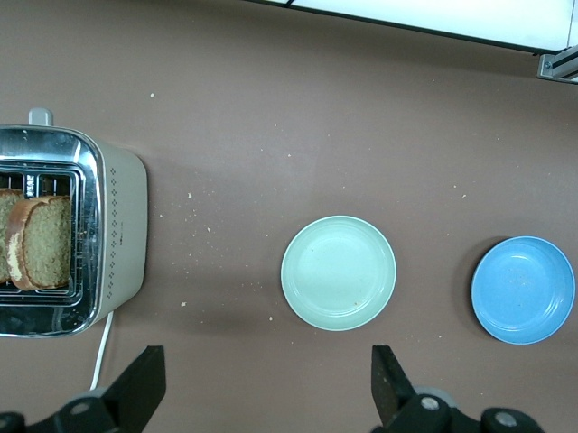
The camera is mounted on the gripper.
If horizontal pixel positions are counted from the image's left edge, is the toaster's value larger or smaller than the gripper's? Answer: Smaller.
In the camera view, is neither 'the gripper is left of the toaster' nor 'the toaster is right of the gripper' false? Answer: No.
